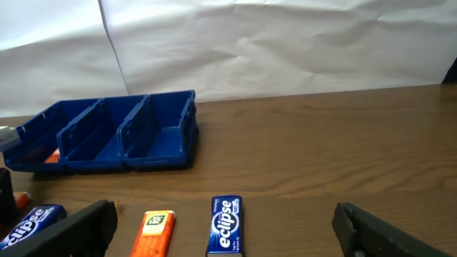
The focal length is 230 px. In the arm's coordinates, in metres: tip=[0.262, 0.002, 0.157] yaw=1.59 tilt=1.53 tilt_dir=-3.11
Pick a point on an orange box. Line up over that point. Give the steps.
Orange box: at (154, 230)
Going straight down, the gripper lands: below the picture
Offset right in the picture ≈ -0.104 m
Offset up in the picture ≈ 0.103 m
Picture right, in the arm's axes = (cos(yaw), sin(yaw)) = (cos(1.59), sin(1.59)) = (-0.019, 1.000)
Picture up, in the arm's axes = (-sin(yaw), cos(yaw)) = (-1.000, -0.019)
Move = offset right × picture right + offset up × picture up = -0.104 × (-0.019, 1.000) + 0.103 × (-1.000, -0.019) = (-0.101, -0.106) m
Goal = tip + move = (0.262, 0.002) + (-0.101, -0.106) = (0.161, -0.104) m
Distance to move = √((-0.101)² + (-0.106)²) = 0.146 m
Lined up already (within 0.02 m)? 0.146 ≥ 0.02, so no
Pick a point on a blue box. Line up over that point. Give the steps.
Blue box: at (225, 225)
Going straight down, the gripper lands: below the picture
Offset right in the picture ≈ -0.020 m
Offset up in the picture ≈ 0.101 m
Picture right, in the arm's axes = (cos(yaw), sin(yaw)) = (cos(1.59), sin(1.59)) = (-0.019, 1.000)
Picture up, in the arm's axes = (-sin(yaw), cos(yaw)) = (-1.000, -0.019)
Move = offset right × picture right + offset up × picture up = -0.020 × (-0.019, 1.000) + 0.101 × (-1.000, -0.019) = (-0.101, -0.022) m
Goal = tip + move = (0.262, 0.002) + (-0.101, -0.022) = (0.161, -0.020) m
Distance to move = √((-0.101)² + (-0.022)²) = 0.103 m
Lined up already (within 0.02 m)? 0.103 ≥ 0.02, so no
